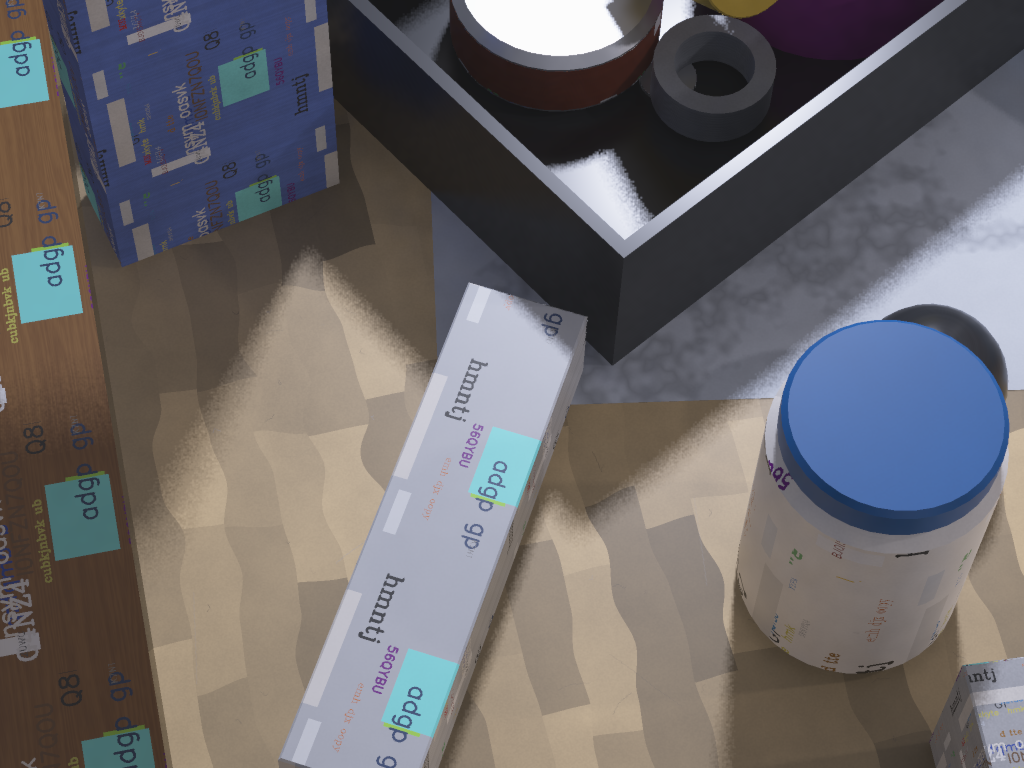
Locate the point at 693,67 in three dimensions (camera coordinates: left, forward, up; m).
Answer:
(-0.073, 1.010, 0.127)

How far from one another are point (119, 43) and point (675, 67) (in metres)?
0.248

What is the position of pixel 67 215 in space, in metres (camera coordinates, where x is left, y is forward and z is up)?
(0.302, 1.707, 0.115)

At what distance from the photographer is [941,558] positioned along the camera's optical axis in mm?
807

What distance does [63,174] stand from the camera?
1.723m

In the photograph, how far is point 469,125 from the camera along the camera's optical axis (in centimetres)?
91.7

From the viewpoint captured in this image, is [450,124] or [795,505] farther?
[450,124]

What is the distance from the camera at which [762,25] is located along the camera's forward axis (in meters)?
1.011

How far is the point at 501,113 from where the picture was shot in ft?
3.279

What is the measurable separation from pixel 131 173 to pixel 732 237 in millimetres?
224

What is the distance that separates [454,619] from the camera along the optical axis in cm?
84.8

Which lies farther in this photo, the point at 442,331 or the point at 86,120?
the point at 442,331

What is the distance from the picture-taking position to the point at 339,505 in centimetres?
91.4

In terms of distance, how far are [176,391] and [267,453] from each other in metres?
0.044

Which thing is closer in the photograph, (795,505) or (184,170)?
(795,505)

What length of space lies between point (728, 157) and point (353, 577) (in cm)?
24.9

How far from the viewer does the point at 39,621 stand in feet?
5.105
